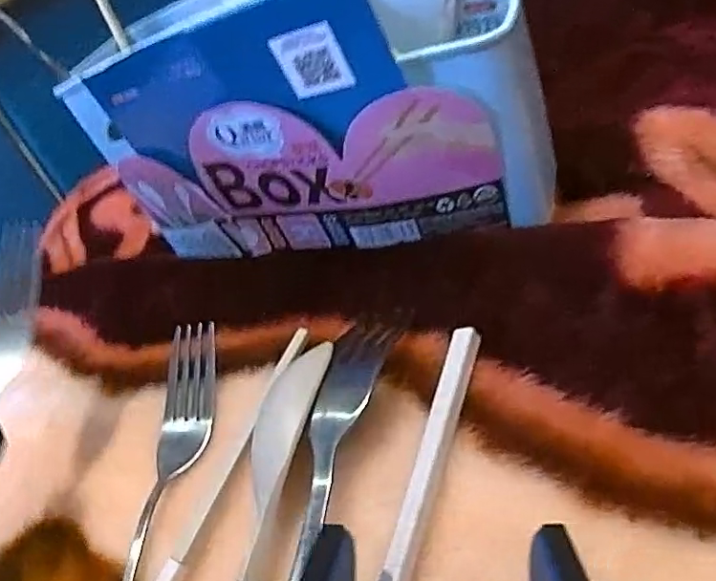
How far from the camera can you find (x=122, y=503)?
0.19 metres

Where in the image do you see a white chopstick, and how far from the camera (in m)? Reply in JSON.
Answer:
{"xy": [424, 483], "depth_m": 0.144}

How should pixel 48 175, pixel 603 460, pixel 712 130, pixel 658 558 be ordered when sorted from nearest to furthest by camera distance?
pixel 658 558, pixel 603 460, pixel 712 130, pixel 48 175

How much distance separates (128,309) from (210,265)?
4.8 cm

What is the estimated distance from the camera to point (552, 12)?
0.36 metres

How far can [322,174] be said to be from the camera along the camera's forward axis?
20.4 centimetres

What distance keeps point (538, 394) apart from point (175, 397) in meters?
0.13

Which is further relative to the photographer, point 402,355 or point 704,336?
point 402,355

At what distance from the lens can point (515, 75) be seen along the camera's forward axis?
0.18 metres

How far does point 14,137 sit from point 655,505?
790mm

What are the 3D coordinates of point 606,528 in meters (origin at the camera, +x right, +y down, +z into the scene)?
(0.058, 0.055, 0.121)

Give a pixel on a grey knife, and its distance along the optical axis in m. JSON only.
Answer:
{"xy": [282, 436], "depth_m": 0.160}

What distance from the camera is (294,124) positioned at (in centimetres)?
18.9

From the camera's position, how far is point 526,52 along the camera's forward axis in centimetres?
19.5

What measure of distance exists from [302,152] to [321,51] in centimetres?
4.0

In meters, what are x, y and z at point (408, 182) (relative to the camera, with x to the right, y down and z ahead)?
(0.017, -0.038, 0.203)

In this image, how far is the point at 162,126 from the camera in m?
0.21

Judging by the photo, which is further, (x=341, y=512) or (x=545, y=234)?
(x=545, y=234)

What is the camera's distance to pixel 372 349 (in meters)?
0.17

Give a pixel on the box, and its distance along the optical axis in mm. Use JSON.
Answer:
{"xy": [338, 92], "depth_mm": 179}
